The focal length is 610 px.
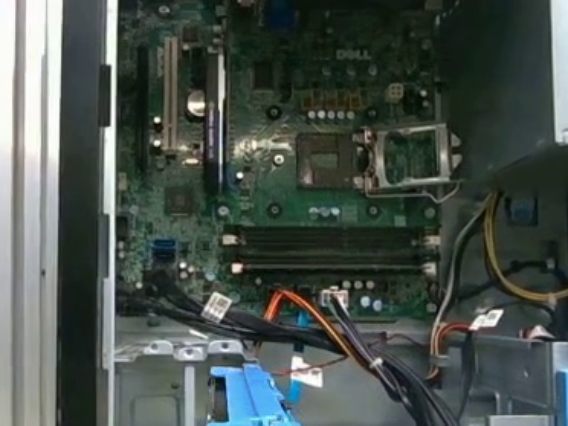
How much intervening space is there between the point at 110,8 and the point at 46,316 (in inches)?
9.64

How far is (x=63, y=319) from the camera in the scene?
0.277m

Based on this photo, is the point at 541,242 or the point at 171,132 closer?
the point at 171,132

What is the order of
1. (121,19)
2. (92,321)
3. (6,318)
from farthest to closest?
(121,19) > (6,318) > (92,321)

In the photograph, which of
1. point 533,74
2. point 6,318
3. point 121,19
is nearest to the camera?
point 533,74

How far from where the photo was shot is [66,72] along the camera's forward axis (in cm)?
29.6

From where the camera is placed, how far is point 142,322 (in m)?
0.446

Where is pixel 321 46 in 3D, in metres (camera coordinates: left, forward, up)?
(-0.027, 0.483, 0.126)

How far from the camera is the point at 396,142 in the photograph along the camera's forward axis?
1.563 feet

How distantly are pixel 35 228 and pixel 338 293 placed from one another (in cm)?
23.5

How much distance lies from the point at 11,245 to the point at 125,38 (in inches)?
7.10

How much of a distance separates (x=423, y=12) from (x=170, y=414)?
364 millimetres

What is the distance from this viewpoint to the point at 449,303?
0.461m

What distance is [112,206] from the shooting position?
0.968 feet

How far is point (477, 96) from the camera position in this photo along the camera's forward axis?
0.442 m

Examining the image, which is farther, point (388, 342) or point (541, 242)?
point (541, 242)

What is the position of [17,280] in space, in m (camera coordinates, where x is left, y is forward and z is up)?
(0.204, 0.444, -0.051)

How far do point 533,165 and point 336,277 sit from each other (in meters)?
0.148

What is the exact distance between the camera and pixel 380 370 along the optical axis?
39.2cm

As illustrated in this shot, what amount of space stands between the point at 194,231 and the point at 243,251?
4.0 centimetres

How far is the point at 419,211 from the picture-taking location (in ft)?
1.556

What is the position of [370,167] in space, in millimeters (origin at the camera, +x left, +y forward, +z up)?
(-63, 469, 33)

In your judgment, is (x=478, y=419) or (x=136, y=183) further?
(x=136, y=183)
